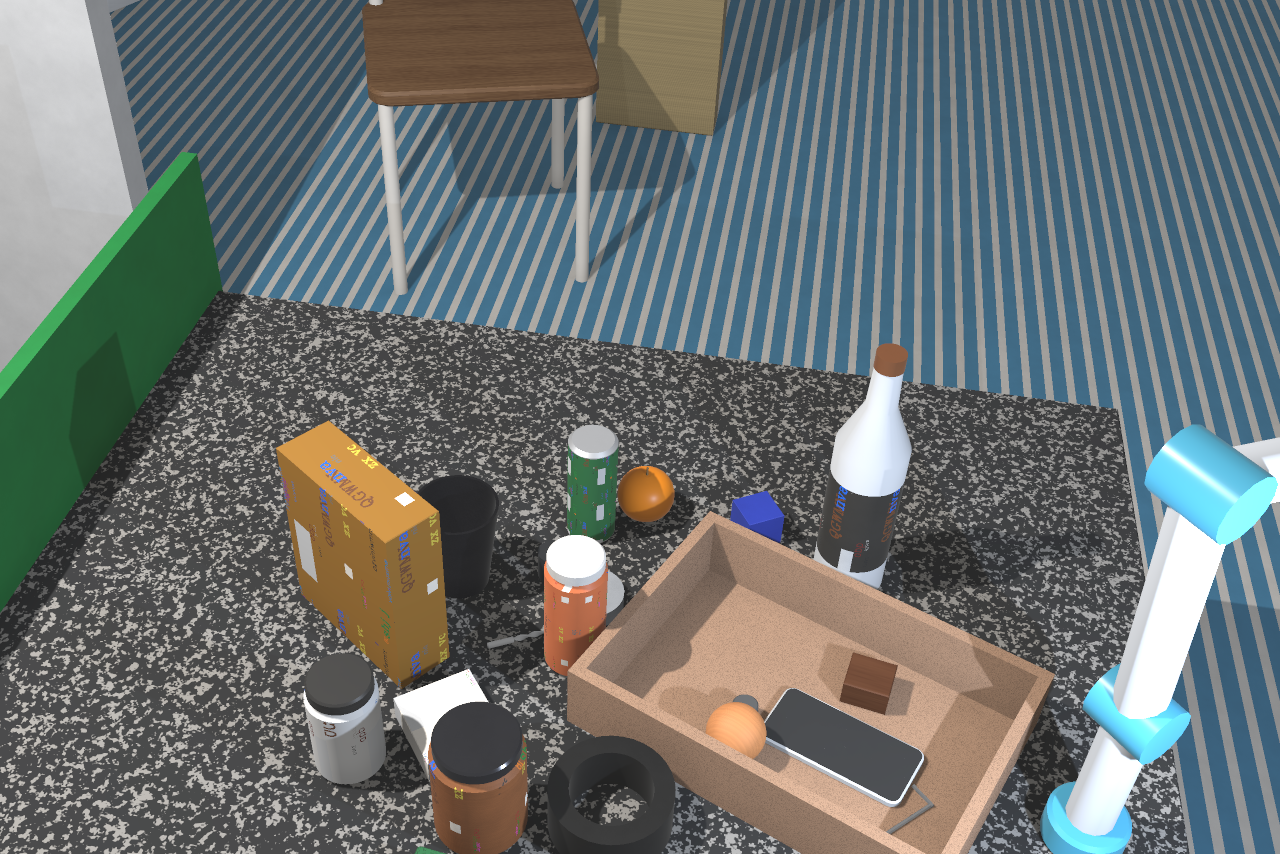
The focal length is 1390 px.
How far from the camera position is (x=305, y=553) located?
1.38 m

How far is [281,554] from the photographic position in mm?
1487

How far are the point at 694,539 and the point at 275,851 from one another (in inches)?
19.71

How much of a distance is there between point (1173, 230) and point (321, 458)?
2482mm

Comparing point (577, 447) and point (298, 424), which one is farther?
point (298, 424)

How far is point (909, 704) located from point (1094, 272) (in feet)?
6.35

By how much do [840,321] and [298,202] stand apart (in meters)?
1.25

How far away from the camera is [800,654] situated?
1.41 m

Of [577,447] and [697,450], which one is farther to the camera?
[697,450]

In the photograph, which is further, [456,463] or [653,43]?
[653,43]

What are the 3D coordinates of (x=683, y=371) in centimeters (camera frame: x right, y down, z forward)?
(5.5, -7.0, 175.4)

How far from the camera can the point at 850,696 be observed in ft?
4.45

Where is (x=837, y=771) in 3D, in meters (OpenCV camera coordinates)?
(0.184, 0.321, 1.294)

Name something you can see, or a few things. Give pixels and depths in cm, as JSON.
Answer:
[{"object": "jar", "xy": [478, 778], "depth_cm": 114.5}]

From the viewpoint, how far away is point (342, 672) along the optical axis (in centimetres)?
122.4

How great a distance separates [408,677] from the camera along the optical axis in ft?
4.45

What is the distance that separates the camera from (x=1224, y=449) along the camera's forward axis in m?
0.93

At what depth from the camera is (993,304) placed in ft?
9.65
